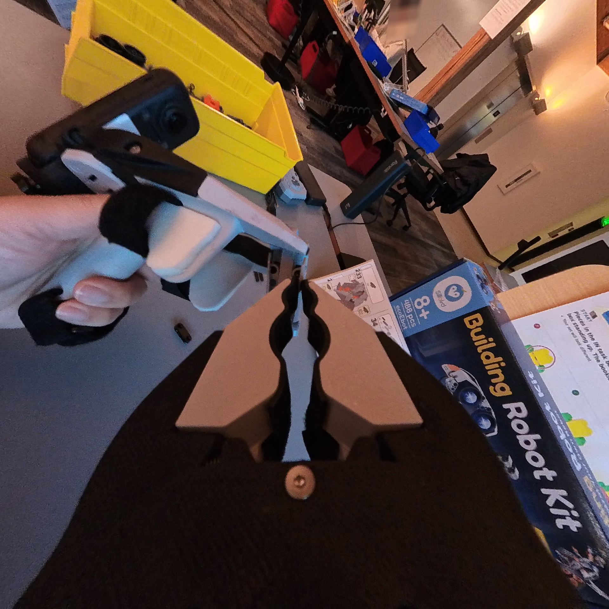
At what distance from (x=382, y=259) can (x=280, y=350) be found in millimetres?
2459

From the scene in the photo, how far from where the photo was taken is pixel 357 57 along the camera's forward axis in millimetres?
2234

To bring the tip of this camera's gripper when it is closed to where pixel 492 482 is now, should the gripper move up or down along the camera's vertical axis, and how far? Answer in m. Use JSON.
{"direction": "down", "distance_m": 0.051}

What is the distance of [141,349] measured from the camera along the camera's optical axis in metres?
0.254

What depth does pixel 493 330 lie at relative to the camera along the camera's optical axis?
10.95 inches

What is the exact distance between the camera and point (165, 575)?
0.130 feet

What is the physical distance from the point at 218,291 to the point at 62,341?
0.293 feet

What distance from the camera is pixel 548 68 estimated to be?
479.2 centimetres

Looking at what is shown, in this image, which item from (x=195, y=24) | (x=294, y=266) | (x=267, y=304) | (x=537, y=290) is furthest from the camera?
(x=195, y=24)

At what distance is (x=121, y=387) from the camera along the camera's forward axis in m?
0.232

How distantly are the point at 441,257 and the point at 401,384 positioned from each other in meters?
4.147

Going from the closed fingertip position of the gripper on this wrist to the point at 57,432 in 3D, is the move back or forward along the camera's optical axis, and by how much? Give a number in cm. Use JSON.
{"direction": "forward", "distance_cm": 4.3}

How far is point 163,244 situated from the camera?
13.3cm

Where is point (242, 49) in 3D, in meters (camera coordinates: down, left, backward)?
(-2.413, 0.585, -2.422)

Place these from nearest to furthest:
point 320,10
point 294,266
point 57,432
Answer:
point 294,266 → point 57,432 → point 320,10

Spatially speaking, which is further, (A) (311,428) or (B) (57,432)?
(A) (311,428)

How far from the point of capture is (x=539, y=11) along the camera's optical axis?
3.950 metres

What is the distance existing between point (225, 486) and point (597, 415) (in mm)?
448

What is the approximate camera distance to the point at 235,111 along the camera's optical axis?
51.2 centimetres

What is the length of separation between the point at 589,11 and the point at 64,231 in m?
7.715

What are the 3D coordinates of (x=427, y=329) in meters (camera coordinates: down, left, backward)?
(0.033, -0.162, -0.335)

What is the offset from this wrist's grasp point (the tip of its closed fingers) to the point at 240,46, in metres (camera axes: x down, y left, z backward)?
(-2.420, 0.602, -2.259)

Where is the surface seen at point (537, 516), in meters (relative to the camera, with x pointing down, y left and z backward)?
(0.194, -0.213, -0.234)

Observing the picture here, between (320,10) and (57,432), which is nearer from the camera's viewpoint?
(57,432)

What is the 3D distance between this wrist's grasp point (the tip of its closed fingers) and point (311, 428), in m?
0.240

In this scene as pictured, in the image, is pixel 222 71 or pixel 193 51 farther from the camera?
pixel 222 71

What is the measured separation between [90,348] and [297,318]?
0.206m
